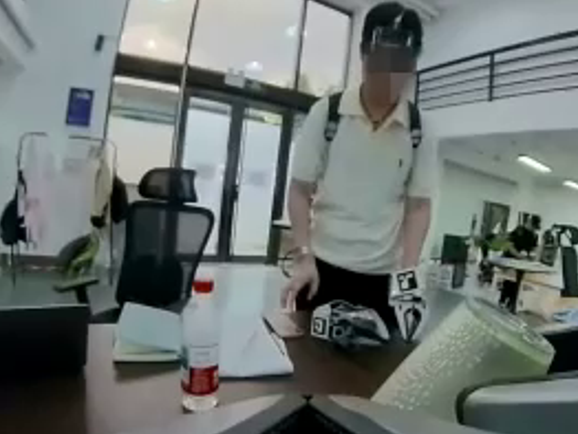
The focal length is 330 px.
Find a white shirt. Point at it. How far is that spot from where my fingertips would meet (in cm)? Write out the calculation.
Where the fingertips would meet: at (327, 384), depth ≈ 11.0 cm
White shirt: at (373, 168), depth ≈ 99.6 cm
Forward = object depth - fingertip depth = 99.6 - 11.0 = 88.6 cm
Right of the fingertips ≈ 20.5 cm
Down from the fingertips ≈ -24.6 cm
Straight-line distance = √(forward² + right² + down²) = √(88.6² + 20.5² + (-24.6)²) = 94.2 cm
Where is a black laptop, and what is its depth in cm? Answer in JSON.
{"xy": [40, 342], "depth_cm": 43.1}
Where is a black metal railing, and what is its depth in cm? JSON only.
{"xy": [534, 67], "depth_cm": 353.5}
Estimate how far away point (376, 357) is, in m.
0.771
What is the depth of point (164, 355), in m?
0.636
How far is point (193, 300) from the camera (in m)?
0.488
